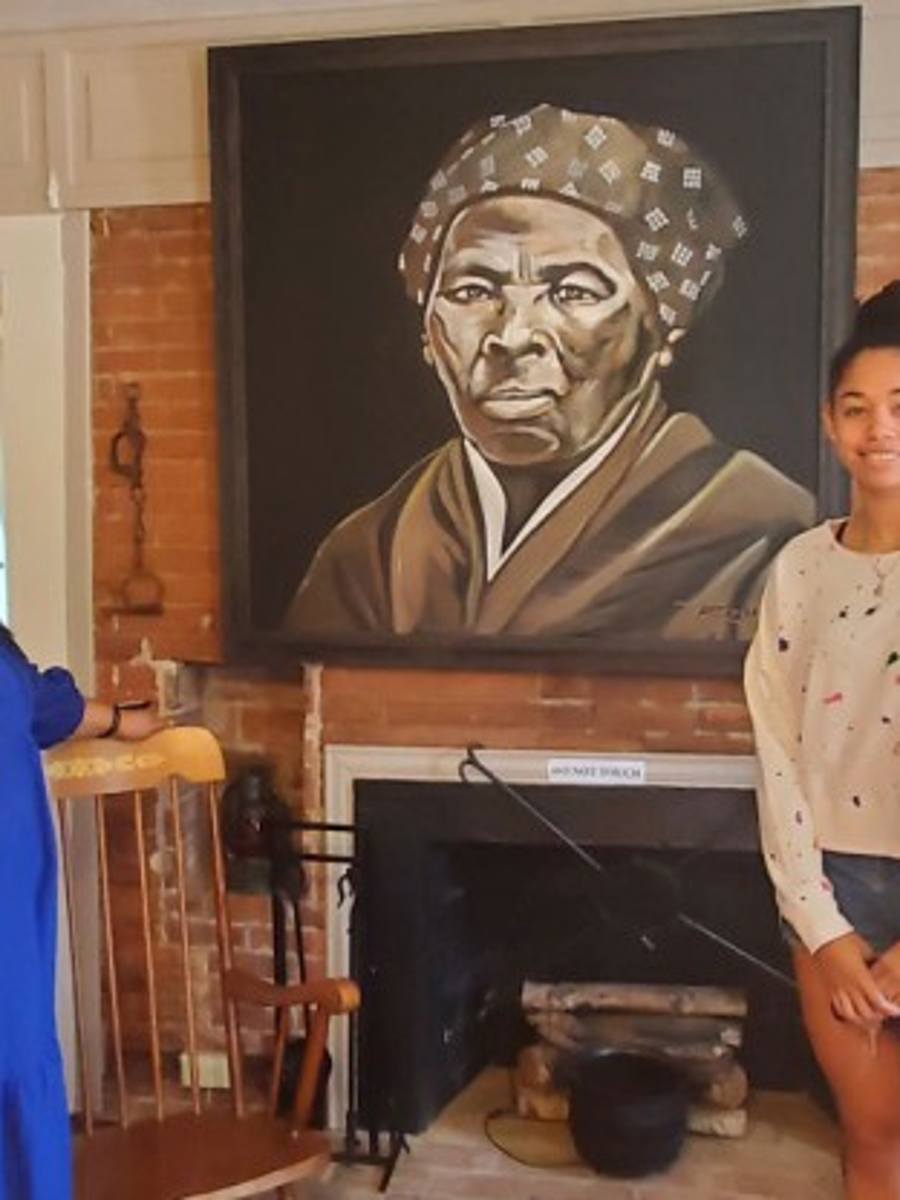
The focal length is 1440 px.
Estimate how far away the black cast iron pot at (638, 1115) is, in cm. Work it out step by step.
Opposite edges: (630, 1052), (630, 1179)
True span ≈ 24.0 cm
Span in the image = 1179 − 1052 = 127 px
Distance from the camera = focal length × true span ÷ span in the image = 1440 × 24.0 ÷ 127 = 272.1 cm
